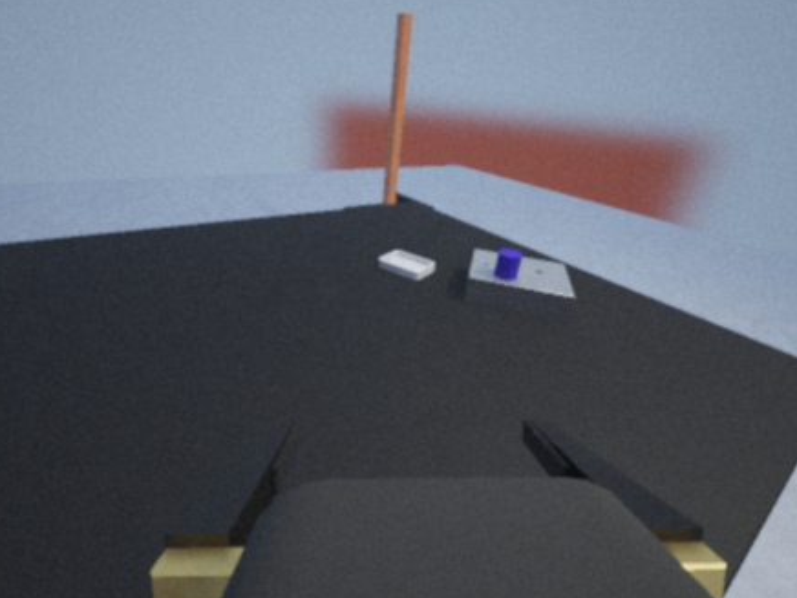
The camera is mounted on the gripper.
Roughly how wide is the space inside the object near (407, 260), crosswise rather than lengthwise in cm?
4.5 centimetres
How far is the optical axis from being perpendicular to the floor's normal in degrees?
28°
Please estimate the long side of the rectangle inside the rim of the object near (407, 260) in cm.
6.4 centimetres
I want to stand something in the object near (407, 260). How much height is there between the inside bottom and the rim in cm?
0.8 centimetres
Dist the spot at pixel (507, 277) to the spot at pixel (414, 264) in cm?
15.2 centimetres
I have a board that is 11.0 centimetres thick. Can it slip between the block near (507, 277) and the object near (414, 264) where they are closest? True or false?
false
